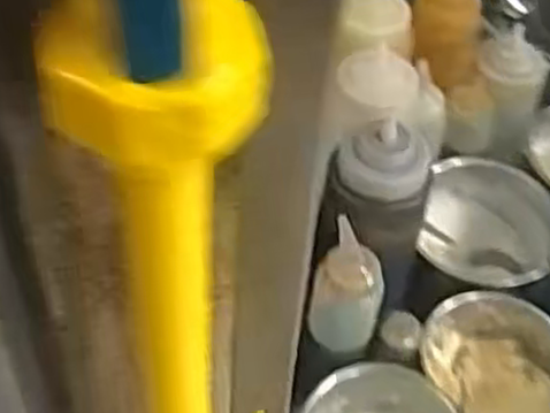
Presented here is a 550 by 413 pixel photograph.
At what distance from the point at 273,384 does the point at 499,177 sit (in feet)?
1.301

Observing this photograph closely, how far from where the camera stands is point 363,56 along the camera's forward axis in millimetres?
656

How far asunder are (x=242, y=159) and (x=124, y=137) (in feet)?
0.402

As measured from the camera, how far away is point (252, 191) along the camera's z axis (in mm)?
357

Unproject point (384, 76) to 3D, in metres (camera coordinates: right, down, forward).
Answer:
(0.085, -0.100, 0.662)

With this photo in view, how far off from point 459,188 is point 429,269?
13.4 centimetres

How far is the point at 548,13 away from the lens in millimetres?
999

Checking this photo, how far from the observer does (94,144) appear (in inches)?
8.96

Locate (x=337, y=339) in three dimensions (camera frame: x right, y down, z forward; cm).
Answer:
(4.7, 9.8, 64.9)

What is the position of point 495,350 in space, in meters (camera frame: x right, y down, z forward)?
(0.182, 0.118, 0.724)

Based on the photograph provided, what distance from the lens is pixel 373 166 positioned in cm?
59.9

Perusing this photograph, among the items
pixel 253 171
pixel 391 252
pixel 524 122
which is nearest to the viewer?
pixel 253 171

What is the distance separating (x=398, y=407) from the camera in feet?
2.257

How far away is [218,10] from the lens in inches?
8.42

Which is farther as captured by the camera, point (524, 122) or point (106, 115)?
point (524, 122)

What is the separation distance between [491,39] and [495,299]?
249mm

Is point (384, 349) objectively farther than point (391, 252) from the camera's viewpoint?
No

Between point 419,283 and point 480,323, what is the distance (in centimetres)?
6.2

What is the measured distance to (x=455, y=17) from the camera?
73.9 centimetres

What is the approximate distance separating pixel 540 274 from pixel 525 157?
210mm

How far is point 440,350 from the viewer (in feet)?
2.352

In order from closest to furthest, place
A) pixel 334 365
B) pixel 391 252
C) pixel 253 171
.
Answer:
pixel 253 171
pixel 334 365
pixel 391 252

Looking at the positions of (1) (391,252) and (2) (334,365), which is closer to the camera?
(2) (334,365)
